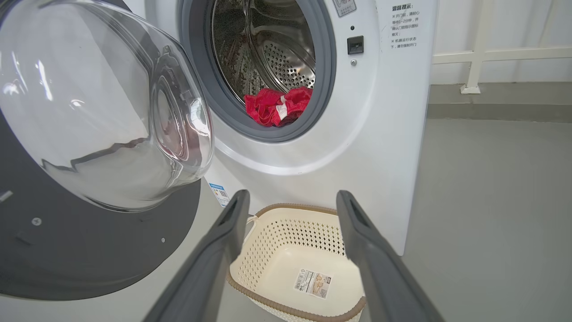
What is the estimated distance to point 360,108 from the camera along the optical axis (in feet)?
1.13

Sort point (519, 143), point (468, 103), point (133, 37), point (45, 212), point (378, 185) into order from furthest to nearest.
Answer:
point (468, 103) → point (519, 143) → point (378, 185) → point (133, 37) → point (45, 212)

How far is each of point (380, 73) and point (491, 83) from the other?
1137 mm

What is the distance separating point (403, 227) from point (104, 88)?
521mm

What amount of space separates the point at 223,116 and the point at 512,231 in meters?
0.75

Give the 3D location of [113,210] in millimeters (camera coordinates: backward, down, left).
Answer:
(-261, 36, 207)

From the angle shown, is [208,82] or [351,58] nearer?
[351,58]

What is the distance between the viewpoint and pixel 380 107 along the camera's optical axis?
1.038 ft

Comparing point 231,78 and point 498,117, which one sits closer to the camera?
point 231,78

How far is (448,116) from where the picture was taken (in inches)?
37.81

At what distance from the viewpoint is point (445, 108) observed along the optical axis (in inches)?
37.42

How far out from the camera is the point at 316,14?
11.69 inches

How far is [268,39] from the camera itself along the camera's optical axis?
707 mm

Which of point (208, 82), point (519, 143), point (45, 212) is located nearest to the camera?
point (45, 212)

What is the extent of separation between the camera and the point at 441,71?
1.04 metres

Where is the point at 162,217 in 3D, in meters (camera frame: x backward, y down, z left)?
(-0.342, 0.058, 0.192)

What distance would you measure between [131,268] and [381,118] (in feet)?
1.31

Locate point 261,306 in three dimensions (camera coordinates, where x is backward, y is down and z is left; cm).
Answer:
(-43.1, 24.9, 4.6)

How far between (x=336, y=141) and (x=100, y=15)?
0.37m

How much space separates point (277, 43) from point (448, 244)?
75.7cm

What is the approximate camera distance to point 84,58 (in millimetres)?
217

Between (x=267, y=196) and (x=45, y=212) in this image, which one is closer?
(x=45, y=212)

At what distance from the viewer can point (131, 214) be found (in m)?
0.29
